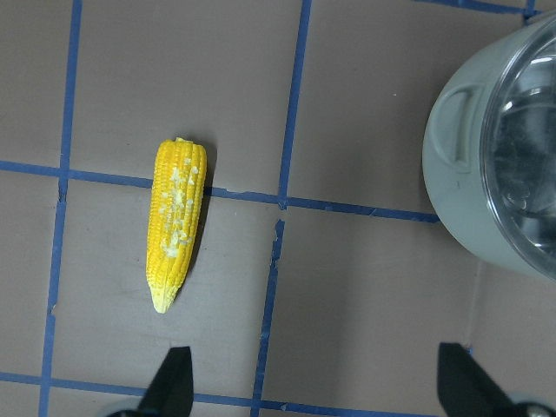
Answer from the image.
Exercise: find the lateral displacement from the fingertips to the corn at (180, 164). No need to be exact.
Left 112 mm.

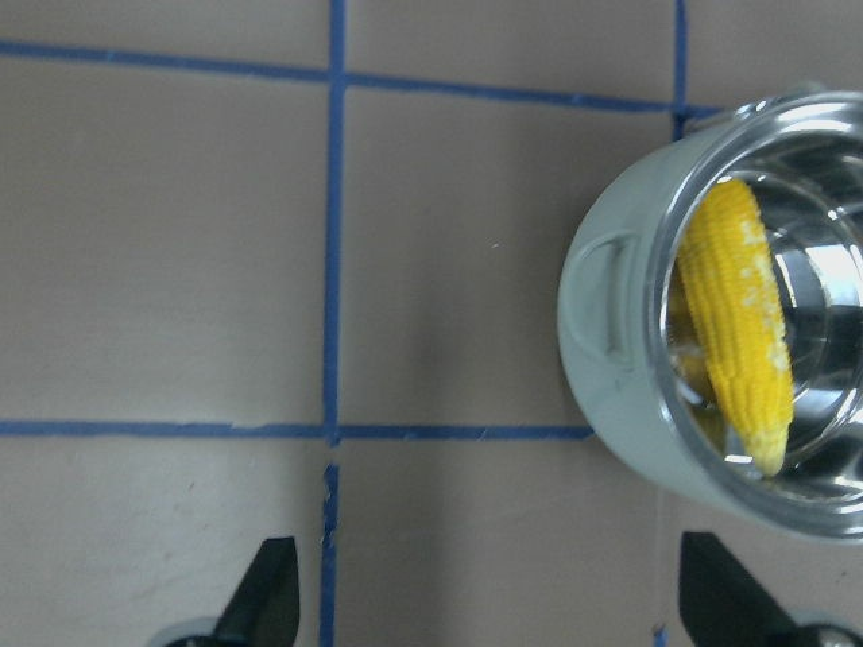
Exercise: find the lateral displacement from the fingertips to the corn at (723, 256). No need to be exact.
Right 151 mm.

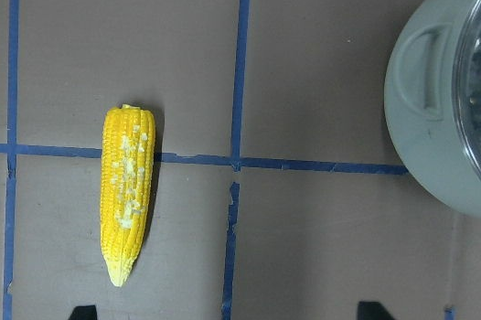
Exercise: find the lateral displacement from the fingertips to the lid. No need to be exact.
Right 186 mm.

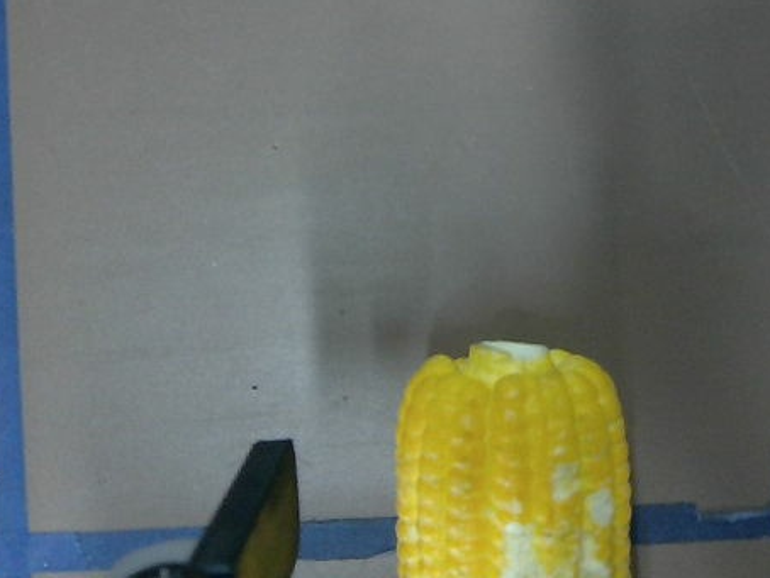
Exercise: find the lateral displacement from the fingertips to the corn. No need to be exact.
Left 4 mm.

